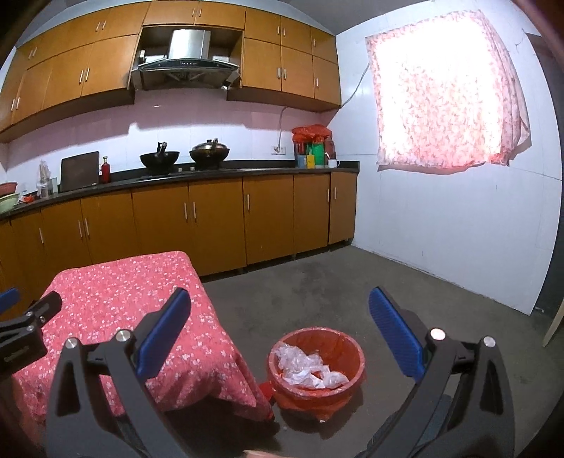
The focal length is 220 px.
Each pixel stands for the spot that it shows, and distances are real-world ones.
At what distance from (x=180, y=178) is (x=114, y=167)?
0.837 m

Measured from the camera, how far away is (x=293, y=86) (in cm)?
166.1

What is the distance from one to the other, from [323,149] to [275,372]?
2.061m

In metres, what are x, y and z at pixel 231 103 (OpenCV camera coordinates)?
(-0.471, -1.222, 1.789)

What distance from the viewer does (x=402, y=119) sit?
1.385 m

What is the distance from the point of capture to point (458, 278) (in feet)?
3.924

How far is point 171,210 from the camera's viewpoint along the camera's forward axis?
1251mm

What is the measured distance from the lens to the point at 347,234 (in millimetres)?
2103

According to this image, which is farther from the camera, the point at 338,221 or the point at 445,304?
the point at 338,221

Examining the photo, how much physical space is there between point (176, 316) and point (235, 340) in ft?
3.300

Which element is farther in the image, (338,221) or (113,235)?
(338,221)

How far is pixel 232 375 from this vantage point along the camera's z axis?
0.294 meters

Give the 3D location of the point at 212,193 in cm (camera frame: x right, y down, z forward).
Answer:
(-45.1, -23.8, 136.8)

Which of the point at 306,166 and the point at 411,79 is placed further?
the point at 306,166

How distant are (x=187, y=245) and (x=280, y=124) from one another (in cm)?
154.7

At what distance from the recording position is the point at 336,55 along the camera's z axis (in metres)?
1.794

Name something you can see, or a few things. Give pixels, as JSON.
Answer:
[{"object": "curtained window", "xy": [444, 92]}, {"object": "red bin", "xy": [347, 379]}]

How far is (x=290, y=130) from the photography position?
216.2 centimetres
